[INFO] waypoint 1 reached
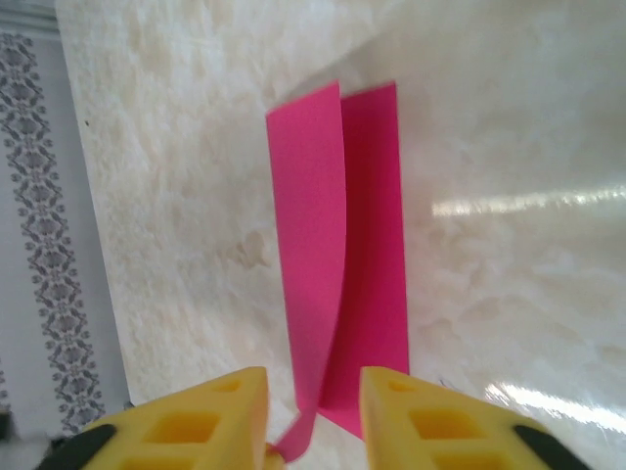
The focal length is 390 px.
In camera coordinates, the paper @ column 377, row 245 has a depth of 189 mm.
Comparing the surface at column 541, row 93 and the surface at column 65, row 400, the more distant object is the surface at column 65, row 400.
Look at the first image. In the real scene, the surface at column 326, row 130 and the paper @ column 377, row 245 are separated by 62 mm, point to point.
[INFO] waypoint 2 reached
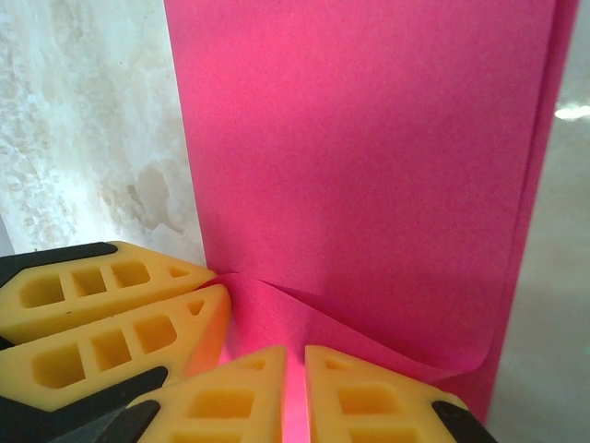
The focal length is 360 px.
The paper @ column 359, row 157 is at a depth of 75 mm.
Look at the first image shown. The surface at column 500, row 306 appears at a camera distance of 147 mm.
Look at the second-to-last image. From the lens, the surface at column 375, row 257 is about 191 mm away.
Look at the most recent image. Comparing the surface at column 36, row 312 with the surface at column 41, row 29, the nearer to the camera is the surface at column 36, row 312.
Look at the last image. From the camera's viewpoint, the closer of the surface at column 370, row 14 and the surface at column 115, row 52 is the surface at column 370, row 14.
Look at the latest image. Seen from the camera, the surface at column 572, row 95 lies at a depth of 49 mm.
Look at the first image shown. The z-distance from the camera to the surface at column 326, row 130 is 188 mm.
